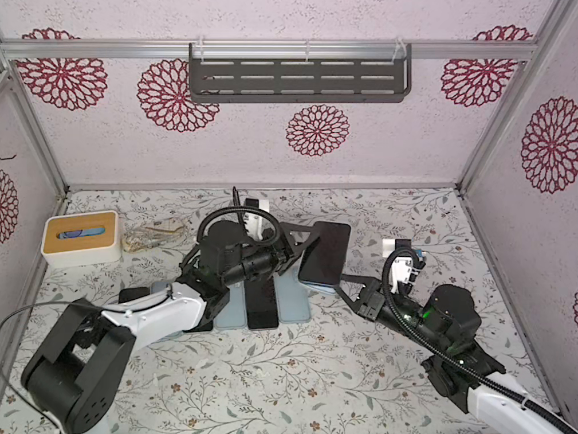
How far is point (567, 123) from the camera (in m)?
0.90
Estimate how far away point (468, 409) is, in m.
0.59
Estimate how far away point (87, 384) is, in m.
0.47
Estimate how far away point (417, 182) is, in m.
1.27
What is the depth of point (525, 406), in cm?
52.6
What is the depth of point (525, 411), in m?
0.52
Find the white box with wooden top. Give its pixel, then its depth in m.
(75, 238), 1.070 m
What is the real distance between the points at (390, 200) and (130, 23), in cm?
81.1
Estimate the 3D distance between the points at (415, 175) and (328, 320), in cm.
56.6
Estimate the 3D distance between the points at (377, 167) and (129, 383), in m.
0.89
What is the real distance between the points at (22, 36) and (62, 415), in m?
0.83
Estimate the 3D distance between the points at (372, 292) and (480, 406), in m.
0.21
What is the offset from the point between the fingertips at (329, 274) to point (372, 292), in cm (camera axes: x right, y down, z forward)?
5.8, 2.2, -5.1
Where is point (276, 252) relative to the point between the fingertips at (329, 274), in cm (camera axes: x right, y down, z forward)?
-9.2, -4.0, -1.5
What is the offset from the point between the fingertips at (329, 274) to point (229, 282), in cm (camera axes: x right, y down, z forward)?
-17.3, 1.2, -0.6
